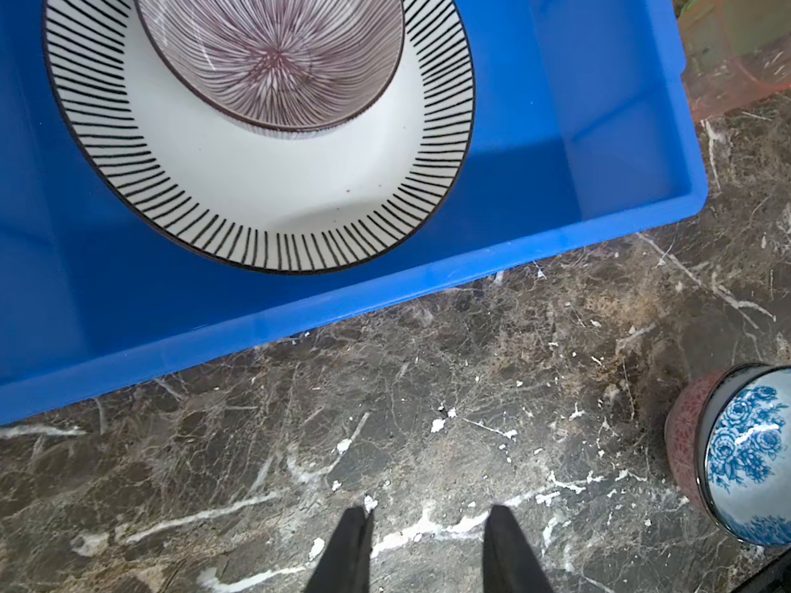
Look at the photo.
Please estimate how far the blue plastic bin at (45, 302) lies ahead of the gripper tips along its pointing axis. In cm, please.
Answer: 12.1 cm or so.
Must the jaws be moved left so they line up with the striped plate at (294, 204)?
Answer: yes
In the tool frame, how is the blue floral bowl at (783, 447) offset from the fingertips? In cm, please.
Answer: You'd move 27.8 cm right, 15.9 cm down and 17.8 cm forward.
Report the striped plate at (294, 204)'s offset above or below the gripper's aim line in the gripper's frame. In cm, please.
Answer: The gripper's vertical error to the striped plate at (294, 204), expressed in its own frame, is 2.1 cm up.
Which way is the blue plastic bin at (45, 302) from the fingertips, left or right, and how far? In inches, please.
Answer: From here, 7.1 in left.
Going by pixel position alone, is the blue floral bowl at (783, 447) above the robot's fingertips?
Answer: Yes.
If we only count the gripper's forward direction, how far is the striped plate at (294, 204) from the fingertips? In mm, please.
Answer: 172 mm.
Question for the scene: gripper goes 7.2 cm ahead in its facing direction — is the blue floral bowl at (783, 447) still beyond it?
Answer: yes
